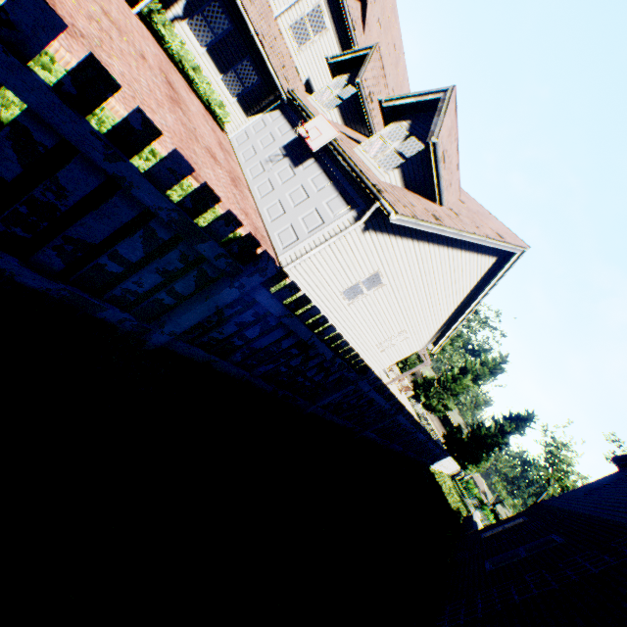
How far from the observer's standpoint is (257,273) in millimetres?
2113

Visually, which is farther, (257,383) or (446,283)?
(446,283)

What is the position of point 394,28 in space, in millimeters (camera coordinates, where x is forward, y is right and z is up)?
(17719, 4568, 16085)

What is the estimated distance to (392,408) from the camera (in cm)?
598

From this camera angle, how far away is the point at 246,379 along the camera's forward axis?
3260 millimetres

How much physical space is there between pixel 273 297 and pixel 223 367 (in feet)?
3.17

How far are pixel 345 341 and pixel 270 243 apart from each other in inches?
297

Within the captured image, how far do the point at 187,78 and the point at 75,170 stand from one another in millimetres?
14670

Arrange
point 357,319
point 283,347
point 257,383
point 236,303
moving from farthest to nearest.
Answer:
1. point 357,319
2. point 257,383
3. point 283,347
4. point 236,303

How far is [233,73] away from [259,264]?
51.6 ft

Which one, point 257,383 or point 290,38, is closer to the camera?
point 257,383

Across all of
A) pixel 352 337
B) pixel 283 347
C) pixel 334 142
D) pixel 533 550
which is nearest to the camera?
pixel 283 347

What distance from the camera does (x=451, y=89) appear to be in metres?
9.20

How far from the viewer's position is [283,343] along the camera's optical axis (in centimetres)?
305

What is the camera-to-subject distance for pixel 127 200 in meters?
1.57

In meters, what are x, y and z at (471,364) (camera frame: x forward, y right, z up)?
(41.00, 20.69, -6.73)

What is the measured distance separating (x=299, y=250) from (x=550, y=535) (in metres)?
9.08

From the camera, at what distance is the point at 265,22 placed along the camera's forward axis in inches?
472

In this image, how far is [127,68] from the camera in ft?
21.4

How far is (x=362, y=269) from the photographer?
1023cm

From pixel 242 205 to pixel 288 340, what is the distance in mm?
7618

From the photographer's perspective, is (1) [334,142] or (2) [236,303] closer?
(2) [236,303]

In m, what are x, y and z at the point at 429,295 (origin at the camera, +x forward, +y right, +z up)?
(12.91, 4.78, 0.75)
